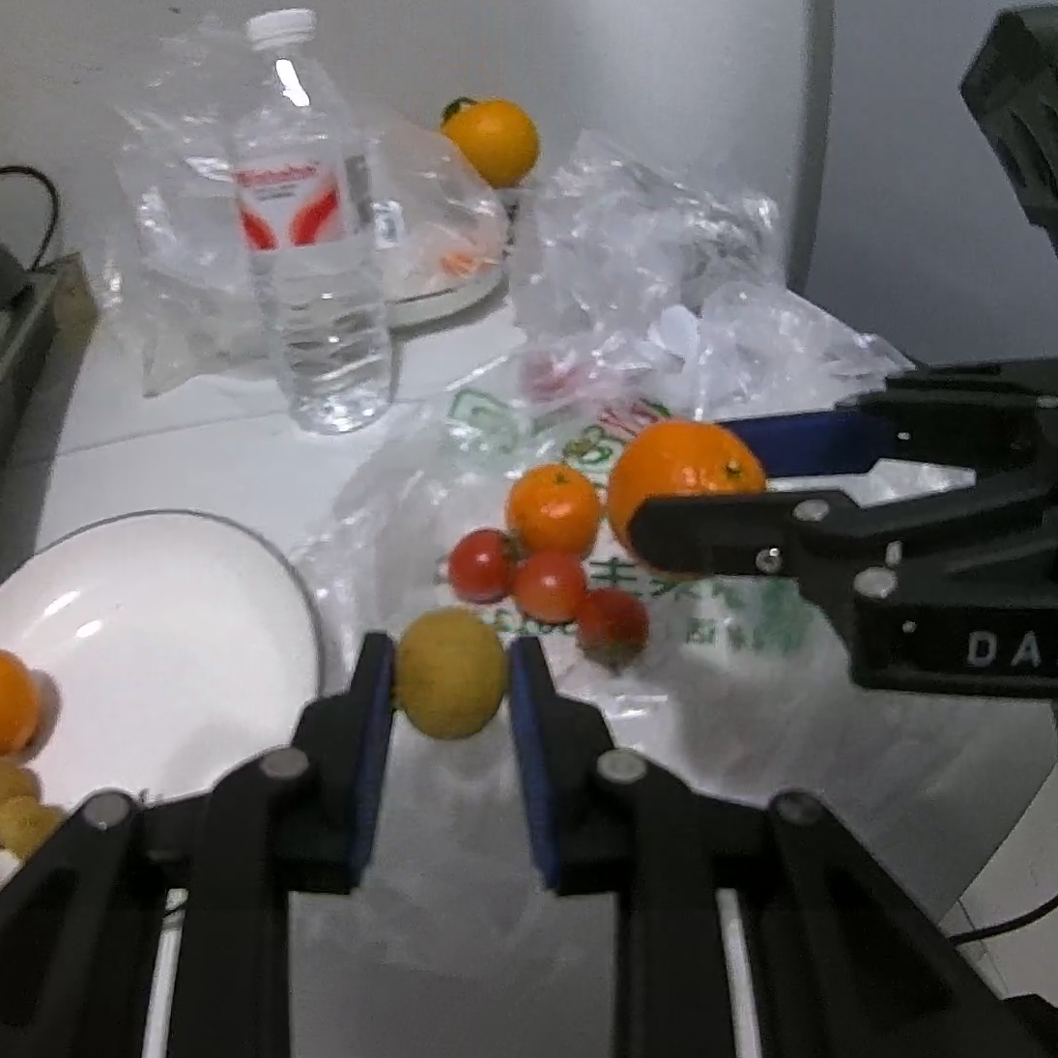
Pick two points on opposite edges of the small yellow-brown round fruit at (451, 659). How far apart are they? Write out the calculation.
Actual size ≈ 2.7 cm
Endpoints: (451, 608), (451, 738)
Apparent size = 738 - 608 = 130 px
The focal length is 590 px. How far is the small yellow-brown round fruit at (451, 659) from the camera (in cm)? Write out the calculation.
Depth = focal length * actual size / apparent size = 590 * 2.7 / 130 = 12.3 cm
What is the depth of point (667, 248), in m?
0.273
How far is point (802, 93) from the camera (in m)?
0.604
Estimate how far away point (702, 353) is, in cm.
27.5
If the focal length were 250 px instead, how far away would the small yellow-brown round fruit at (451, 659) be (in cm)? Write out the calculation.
Depth = focal length * actual size / apparent size = 250 * 2.7 / 130 = 5.2 cm
